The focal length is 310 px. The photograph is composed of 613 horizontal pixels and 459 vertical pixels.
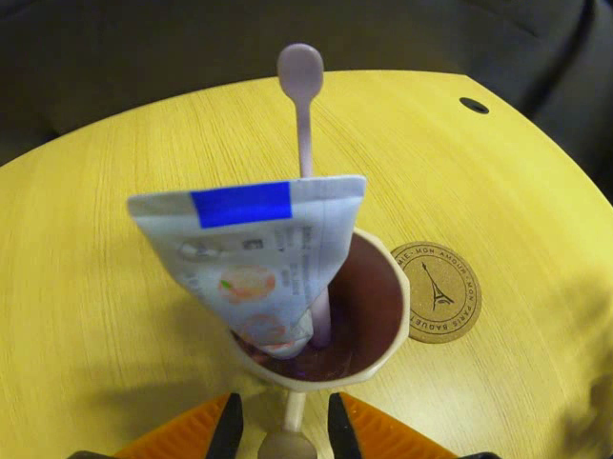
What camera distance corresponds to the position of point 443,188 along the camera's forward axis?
29.1cm

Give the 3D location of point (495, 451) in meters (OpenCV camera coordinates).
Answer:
(0.154, 0.186, 0.139)

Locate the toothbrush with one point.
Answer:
[301,104]

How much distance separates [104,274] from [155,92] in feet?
0.92

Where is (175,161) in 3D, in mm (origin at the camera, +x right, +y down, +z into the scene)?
(-130, -82, 284)

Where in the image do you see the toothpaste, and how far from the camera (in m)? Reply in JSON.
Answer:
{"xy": [253, 258], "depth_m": 0.067}

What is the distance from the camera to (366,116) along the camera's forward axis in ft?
1.16

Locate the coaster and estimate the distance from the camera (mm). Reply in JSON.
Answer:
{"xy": [438, 291], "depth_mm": 219}

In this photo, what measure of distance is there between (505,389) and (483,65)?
0.65 meters

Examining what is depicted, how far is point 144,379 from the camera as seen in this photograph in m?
0.16

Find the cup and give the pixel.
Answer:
(347, 333)

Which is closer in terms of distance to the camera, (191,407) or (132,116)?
(191,407)

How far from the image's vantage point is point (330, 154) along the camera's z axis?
0.30m

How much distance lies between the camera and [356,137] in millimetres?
324

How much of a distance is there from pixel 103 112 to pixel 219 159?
20.9cm

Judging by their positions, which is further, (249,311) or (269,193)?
(249,311)

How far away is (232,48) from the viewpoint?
31.2cm

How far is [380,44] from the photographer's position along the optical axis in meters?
0.38

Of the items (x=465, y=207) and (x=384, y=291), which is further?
(x=465, y=207)

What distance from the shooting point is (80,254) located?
212 mm

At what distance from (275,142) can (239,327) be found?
0.858ft
